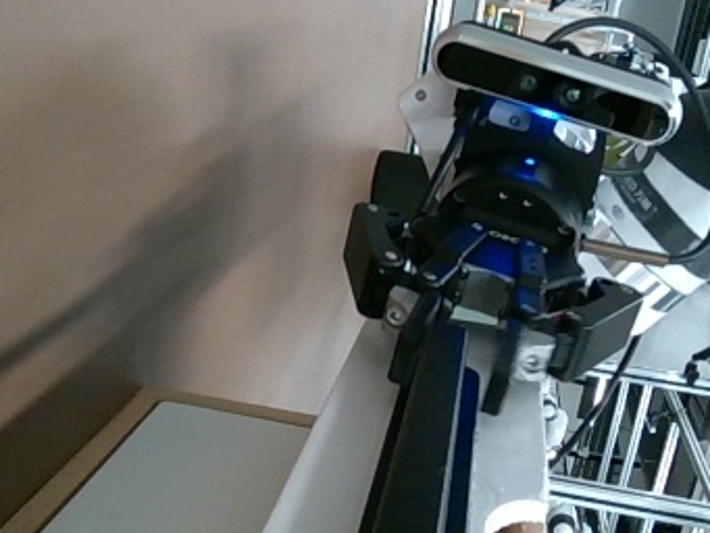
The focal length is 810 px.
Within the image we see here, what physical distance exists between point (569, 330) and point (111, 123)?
20.5 centimetres

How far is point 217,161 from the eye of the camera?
48.5cm

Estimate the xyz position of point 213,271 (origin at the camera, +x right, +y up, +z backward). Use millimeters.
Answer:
(-86, -3, -513)

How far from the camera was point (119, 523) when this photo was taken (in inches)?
12.87

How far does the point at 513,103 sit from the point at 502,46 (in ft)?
0.085

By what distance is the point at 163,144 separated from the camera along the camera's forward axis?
401mm

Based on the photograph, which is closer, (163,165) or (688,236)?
(163,165)

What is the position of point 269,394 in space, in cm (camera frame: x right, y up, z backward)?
(-7.4, -11.4, -72.8)

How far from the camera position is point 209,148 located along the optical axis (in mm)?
464

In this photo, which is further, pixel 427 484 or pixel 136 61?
pixel 136 61

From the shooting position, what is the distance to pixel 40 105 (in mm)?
291

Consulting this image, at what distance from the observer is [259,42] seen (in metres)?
0.519

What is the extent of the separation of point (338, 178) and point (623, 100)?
56.6 centimetres

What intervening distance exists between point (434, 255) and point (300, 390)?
58.9 cm

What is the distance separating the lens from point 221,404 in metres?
0.422

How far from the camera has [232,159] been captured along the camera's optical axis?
0.510 m

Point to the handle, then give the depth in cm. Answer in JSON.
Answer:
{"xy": [446, 419], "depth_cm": 19.9}

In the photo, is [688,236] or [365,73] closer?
[688,236]
